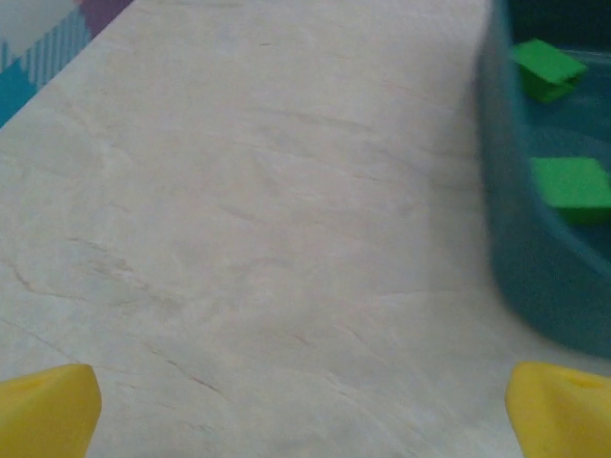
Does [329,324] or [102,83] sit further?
[102,83]

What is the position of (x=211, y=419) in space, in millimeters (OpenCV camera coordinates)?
(-37, 74, 157)

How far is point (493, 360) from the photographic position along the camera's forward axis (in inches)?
6.63

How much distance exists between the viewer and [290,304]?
0.184 meters

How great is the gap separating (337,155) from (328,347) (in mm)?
113

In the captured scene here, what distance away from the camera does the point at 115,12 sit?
41.2cm

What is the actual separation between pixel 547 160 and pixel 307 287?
0.138 meters

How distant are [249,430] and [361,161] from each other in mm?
150

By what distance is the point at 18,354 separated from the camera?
0.564ft

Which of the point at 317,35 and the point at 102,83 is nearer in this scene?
the point at 102,83

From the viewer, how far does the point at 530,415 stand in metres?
0.085

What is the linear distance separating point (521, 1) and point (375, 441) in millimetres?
267

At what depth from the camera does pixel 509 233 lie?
0.515 ft

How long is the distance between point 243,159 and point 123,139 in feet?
0.258

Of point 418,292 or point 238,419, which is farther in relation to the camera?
point 418,292

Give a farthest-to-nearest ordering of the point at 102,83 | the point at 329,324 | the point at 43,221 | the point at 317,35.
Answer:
the point at 317,35, the point at 102,83, the point at 43,221, the point at 329,324

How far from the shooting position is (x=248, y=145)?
243mm

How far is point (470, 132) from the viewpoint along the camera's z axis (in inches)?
9.70

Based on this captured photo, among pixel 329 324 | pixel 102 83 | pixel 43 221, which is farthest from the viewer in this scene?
pixel 102 83

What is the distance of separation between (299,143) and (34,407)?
0.643 ft

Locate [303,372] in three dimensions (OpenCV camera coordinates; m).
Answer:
(-0.001, 0.059, 0.167)

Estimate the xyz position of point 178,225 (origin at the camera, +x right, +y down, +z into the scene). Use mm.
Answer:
(-66, -2, 210)

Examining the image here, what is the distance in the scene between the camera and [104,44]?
0.308m
